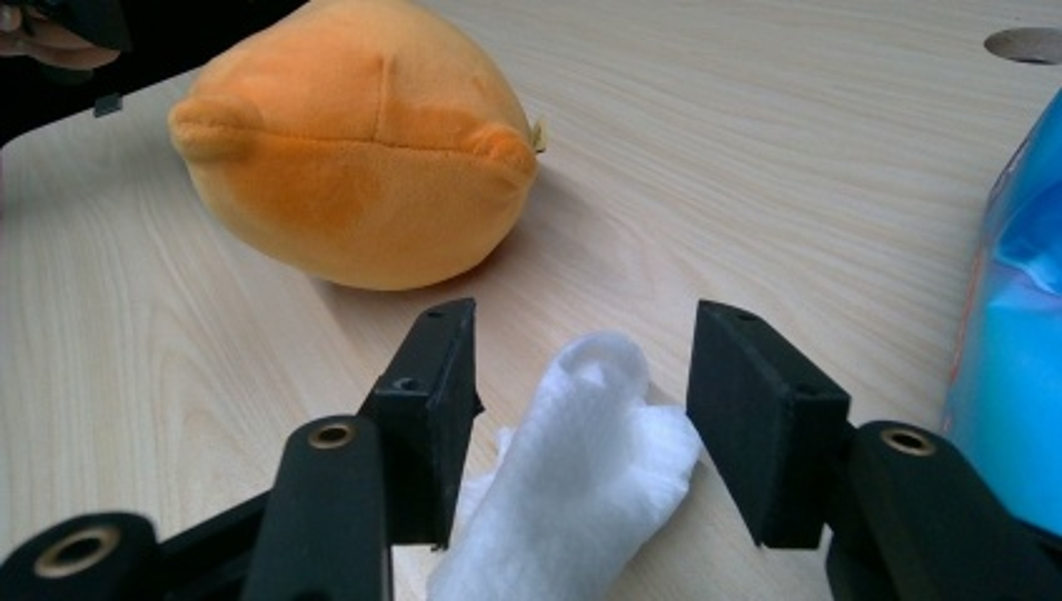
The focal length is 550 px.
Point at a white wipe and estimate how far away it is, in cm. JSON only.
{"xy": [584, 489], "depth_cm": 14.5}
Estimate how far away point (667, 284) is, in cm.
21.6
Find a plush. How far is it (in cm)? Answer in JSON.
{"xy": [356, 138], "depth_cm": 17.1}
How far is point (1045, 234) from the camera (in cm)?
12.7
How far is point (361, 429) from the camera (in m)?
0.068
